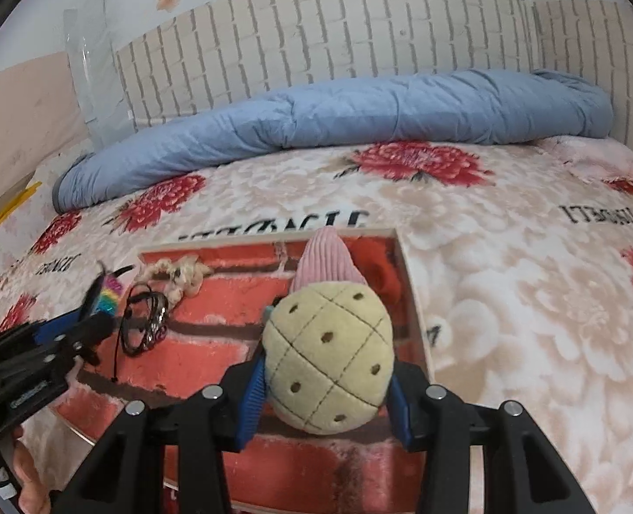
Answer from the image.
In this image, which is closer: the cream plush pineapple-shaped hair accessory at pixel x=329, y=364 or the spot at x=355, y=49?
(A) the cream plush pineapple-shaped hair accessory at pixel x=329, y=364
(B) the spot at x=355, y=49

(A)

Estimate the distance between the camera and the spot at x=311, y=226.
(A) 0.132 m
(B) 0.336 m
(C) 0.211 m
(D) 0.083 m

(B)

What distance separates the spot at x=330, y=444 from the camera?
(A) 0.137 m
(B) 0.096 m
(C) 0.067 m

(A)

distance from camera to the spot at x=486, y=368?
(A) 0.153 m
(B) 0.218 m
(C) 0.312 m
(D) 0.107 m

(A)

